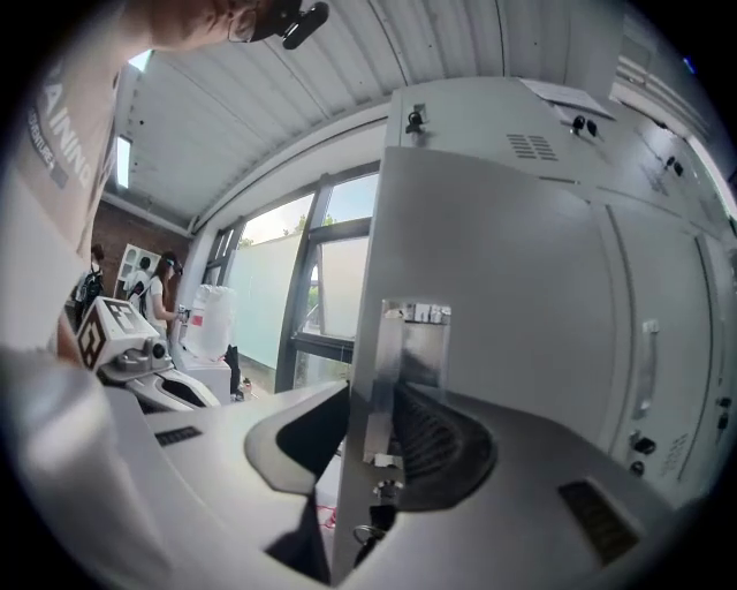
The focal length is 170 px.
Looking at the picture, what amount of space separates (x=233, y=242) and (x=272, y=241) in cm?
105.1

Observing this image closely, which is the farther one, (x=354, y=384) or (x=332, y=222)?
(x=332, y=222)

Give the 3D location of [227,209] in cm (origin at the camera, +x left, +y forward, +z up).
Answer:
(207.5, 195.8, 124.1)

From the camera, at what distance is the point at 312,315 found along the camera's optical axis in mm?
1237

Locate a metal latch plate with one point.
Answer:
(409, 345)

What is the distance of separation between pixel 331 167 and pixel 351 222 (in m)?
0.732

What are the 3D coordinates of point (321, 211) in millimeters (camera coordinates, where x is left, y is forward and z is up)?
(421, 1404, 724)

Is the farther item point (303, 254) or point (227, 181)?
point (227, 181)

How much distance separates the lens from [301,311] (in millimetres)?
1235

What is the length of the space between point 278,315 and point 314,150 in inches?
57.53

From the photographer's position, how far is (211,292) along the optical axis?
835 mm

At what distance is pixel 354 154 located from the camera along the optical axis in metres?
1.244

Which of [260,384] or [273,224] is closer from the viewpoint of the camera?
[260,384]

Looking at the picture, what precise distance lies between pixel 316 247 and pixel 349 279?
1.428ft

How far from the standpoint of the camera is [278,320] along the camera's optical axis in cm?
134.4

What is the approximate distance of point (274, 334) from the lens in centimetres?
133.4

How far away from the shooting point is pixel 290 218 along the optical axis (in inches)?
64.15

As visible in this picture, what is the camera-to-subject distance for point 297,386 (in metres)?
1.132
